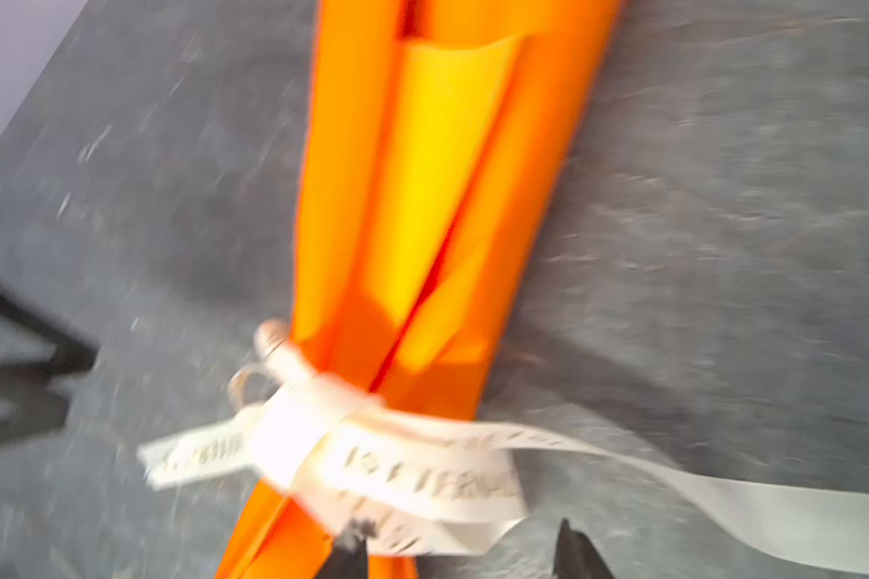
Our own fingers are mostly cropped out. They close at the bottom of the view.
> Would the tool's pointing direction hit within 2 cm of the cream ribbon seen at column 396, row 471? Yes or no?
no
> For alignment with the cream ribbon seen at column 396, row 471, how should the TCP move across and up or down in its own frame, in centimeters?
2.0 cm to the left, then 4.3 cm down.
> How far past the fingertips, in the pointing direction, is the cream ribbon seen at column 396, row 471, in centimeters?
About 6.1 cm.
